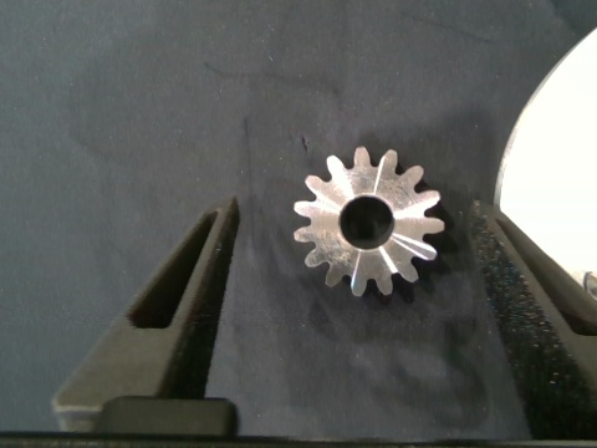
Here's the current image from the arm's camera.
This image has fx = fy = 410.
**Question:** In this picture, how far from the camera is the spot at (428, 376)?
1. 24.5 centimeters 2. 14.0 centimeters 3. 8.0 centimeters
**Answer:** 2. 14.0 centimeters

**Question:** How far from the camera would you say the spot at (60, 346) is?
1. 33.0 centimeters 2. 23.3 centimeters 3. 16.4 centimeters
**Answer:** 3. 16.4 centimeters

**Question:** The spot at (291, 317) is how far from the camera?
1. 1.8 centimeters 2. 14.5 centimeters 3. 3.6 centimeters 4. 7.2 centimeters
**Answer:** 2. 14.5 centimeters

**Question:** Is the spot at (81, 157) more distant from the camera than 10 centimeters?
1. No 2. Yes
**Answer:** 2. Yes

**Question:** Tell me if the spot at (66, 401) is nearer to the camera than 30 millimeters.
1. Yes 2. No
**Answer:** 2. No

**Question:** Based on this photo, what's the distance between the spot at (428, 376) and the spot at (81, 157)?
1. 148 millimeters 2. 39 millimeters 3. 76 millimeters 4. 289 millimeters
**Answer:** 1. 148 millimeters

